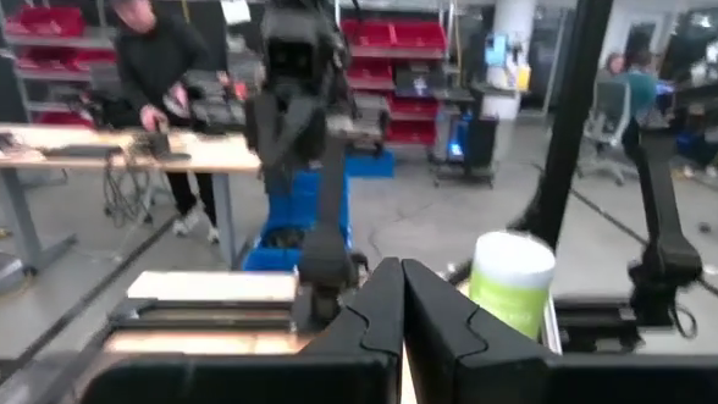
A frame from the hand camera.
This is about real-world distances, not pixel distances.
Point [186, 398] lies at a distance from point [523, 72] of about 4.17 metres.
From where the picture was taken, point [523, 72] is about 3.70 metres away.
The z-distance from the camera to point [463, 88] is 4.03 metres.
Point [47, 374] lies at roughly 0.53 metres from the camera.
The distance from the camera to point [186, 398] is 0.03 metres.
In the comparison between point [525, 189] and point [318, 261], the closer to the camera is point [318, 261].
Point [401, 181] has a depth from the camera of 4.11 metres.
